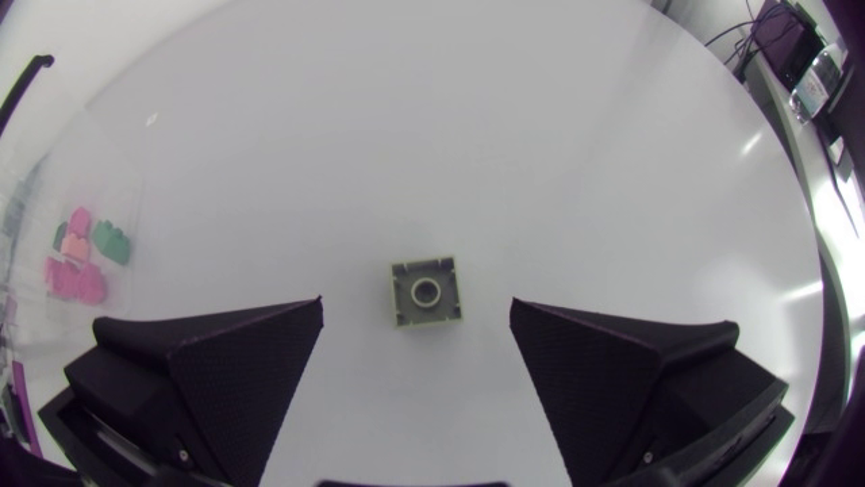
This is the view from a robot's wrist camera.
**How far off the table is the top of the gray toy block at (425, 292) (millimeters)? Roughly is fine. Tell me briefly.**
Its top is 22 mm up.

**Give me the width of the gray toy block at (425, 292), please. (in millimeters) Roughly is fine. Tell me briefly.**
I'd say 28 mm.

